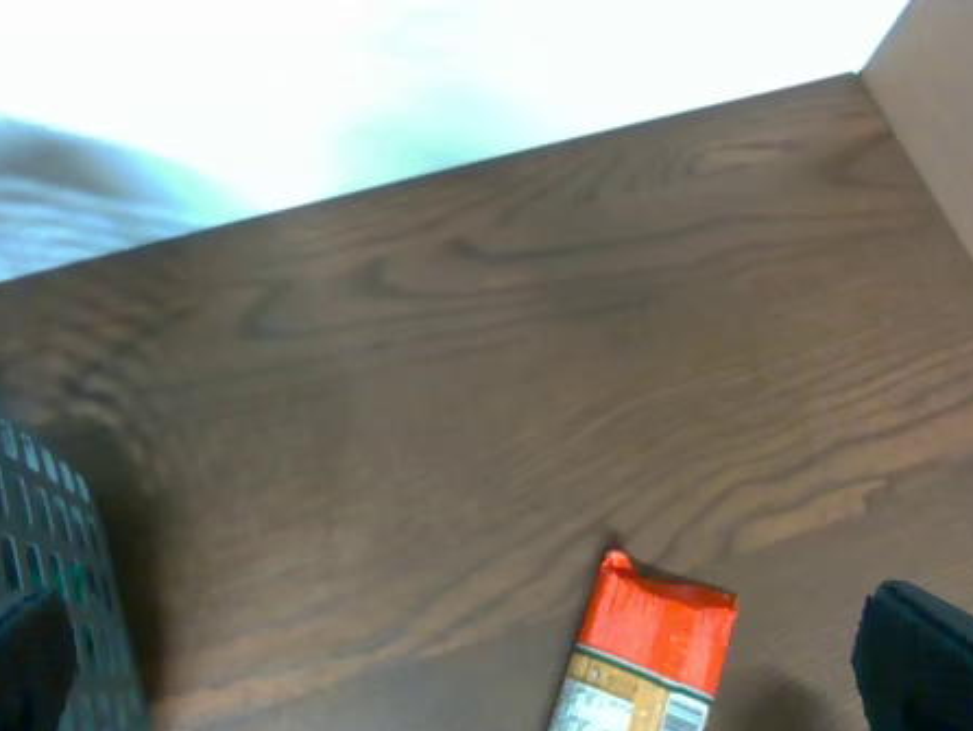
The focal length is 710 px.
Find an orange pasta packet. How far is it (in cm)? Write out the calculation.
Location: (644, 668)
Endpoints: (570, 665), (708, 709)
Span in the image = √((708 − 570)² + (709 − 665)²) = 145 px
Physical span ≈ 8.4 cm
Depth = focal length × physical span ÷ span in the image = 710 × 8.4 ÷ 145 = 41.1 cm
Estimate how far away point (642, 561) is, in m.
0.468
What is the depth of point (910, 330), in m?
0.527
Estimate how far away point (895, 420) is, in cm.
50.3
